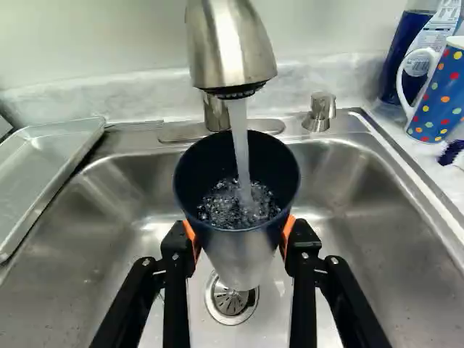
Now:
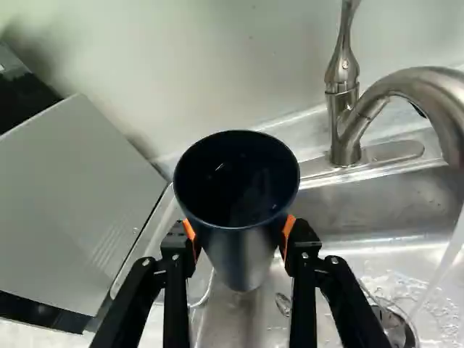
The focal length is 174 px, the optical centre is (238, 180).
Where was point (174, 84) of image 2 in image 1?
out of view
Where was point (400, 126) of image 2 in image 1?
[277, 107]
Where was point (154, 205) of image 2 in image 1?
out of view
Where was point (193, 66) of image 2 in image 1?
out of view
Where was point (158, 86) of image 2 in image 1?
out of view
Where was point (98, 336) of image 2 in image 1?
on the gripper
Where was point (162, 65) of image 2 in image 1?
out of view
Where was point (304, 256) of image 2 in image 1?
on the gripper
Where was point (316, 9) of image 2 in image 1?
out of view
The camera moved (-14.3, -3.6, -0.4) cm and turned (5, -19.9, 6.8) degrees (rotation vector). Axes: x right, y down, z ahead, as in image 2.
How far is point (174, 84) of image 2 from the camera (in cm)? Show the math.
In image 1: out of view, so can't triangulate
Depth by eye ≈ 39.8 cm
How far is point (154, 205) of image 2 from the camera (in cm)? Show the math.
In image 1: out of view, so can't triangulate
Depth by eye ≈ 48.2 cm
